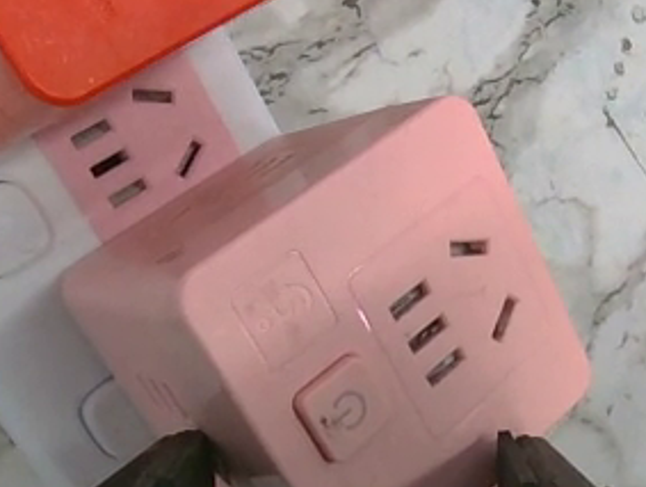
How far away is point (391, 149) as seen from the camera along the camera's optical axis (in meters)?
0.139

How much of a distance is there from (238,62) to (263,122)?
0.014 metres

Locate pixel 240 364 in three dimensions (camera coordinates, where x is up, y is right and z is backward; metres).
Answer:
(-0.017, -0.011, -0.126)

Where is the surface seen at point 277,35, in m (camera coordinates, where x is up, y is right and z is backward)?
(0.050, -0.011, -0.226)

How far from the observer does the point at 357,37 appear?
0.236 meters

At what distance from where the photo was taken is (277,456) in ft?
0.418

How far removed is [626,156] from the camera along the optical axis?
11.06 inches

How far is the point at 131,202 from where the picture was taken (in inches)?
7.61

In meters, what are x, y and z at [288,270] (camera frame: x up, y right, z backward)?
(-0.004, -0.005, -0.130)

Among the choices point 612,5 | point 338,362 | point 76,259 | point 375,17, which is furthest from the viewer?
point 612,5

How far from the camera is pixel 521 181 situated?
261 millimetres

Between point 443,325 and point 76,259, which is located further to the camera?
point 76,259

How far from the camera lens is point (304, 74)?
0.229m

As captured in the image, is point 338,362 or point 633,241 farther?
point 633,241

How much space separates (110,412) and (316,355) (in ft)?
0.275

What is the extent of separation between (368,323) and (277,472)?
0.026 metres

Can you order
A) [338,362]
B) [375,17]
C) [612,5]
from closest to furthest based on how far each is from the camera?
[338,362], [375,17], [612,5]

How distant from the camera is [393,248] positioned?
137mm

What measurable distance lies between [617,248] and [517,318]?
0.478 feet

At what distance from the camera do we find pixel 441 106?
143 millimetres

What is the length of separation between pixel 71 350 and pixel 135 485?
0.082 meters

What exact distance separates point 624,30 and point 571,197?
0.056m

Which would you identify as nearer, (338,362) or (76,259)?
(338,362)
